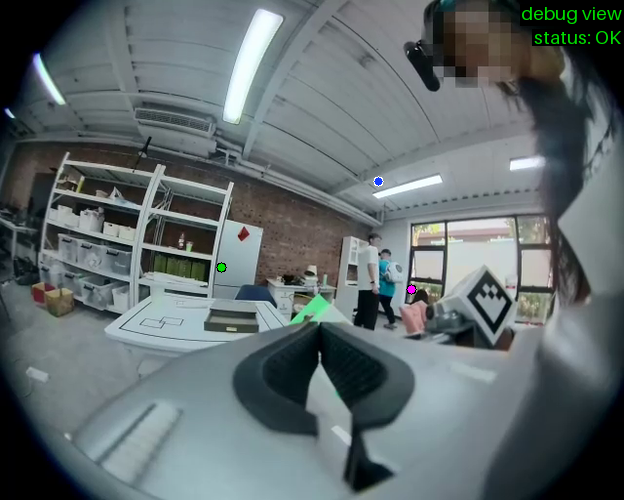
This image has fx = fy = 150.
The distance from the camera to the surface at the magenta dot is 3.48 m.
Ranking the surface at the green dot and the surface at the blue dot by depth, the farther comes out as the surface at the blue dot.
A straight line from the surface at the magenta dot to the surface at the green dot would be 4.26 m long.
